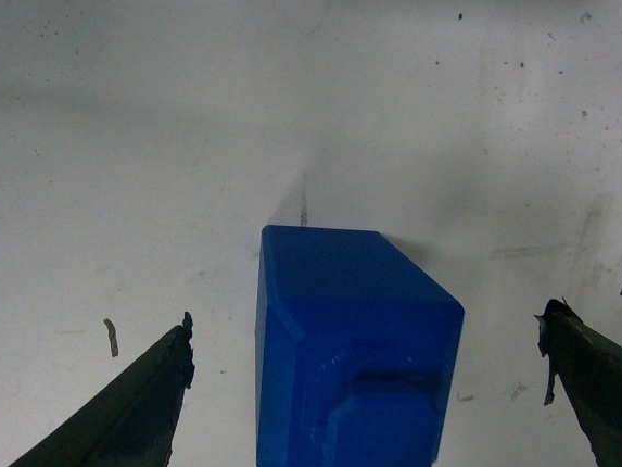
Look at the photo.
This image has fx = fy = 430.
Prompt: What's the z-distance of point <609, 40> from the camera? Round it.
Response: Roughly 17 centimeters

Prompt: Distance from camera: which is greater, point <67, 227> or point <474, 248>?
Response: Point <474, 248>

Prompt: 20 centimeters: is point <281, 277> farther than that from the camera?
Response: No

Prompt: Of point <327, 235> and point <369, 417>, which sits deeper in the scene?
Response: Point <327, 235>

